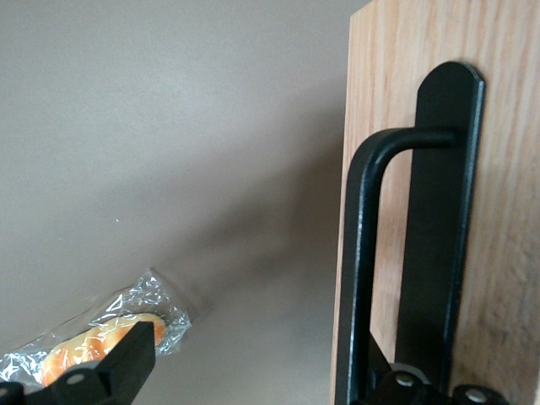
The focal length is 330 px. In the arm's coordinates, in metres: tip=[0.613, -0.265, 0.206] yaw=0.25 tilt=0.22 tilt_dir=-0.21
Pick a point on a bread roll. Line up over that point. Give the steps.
Bread roll: at (93, 345)
Going straight down, the gripper lands at: (224, 208)
Error right in the picture ≈ -0.144 m
Error up in the picture ≈ -0.134 m
Picture right, in the arm's axes = (cos(yaw), sin(yaw)) = (cos(0.25), sin(0.25)) = (0.969, 0.247)
Picture up, in the arm's axes = (-sin(yaw), cos(yaw)) = (-0.247, 0.969)
Move = error right × picture right + error up × picture up = -0.144 × (0.969, 0.247) + (-0.134) × (-0.247, 0.969) = (-0.106, -0.165) m
Goal = tip + move = (0.613, -0.265) + (-0.106, -0.165) = (0.507, -0.430) m
Distance to move = √((-0.106)² + (-0.165)²) = 0.196 m
Lined up before the move (within 0.02 m)? 0.196 ≥ 0.02, so no
